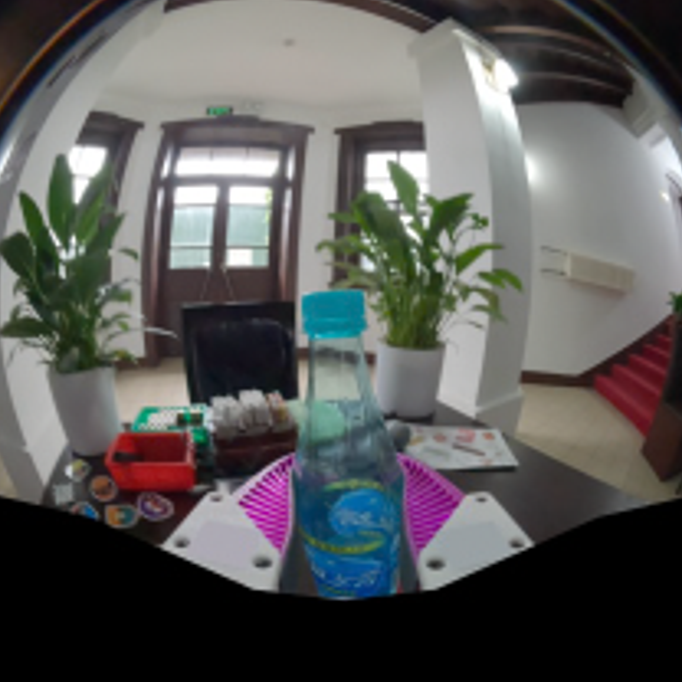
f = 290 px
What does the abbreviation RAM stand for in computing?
Random access memory
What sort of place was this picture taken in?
An indoor hall or lobby
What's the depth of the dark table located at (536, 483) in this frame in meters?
~0.34 metres.
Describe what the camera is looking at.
A bottle stands upright close to the camera, between the pale and magenta parts of a gripper. Behind it is a desk holding two leafy plants in white pots, a basket, some small packets and a few round stickers. Further back are a black chair or screen-like panel, tall windows and a doorway in a white-walled room.
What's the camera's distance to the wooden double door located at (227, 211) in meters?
~3.21 metres.
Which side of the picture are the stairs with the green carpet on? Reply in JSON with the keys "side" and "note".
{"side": "right", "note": "The stairs are red, not green."}
